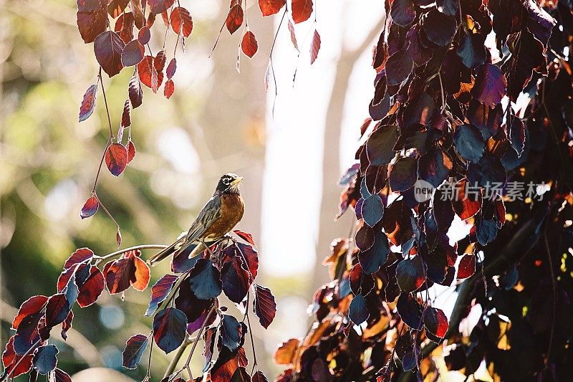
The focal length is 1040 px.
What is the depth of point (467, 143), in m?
1.633
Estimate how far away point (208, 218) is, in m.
2.132
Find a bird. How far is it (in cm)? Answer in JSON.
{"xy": [210, 220], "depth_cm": 212.8}
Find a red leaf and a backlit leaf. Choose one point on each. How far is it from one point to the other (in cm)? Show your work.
Red leaf: at (109, 51), depth ≈ 170.5 cm
Backlit leaf: at (169, 329), depth ≈ 171.3 cm
Offset in the image plane ≈ 46.6 cm
Depth offset = 171.3 - 170.5 = 0.8 cm
Distance = sqrt(offset in the image plane^2 + depth offset^2) = sqrt(46.6^2 + 0.8^2) = 46.6 cm
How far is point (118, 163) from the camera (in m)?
1.834
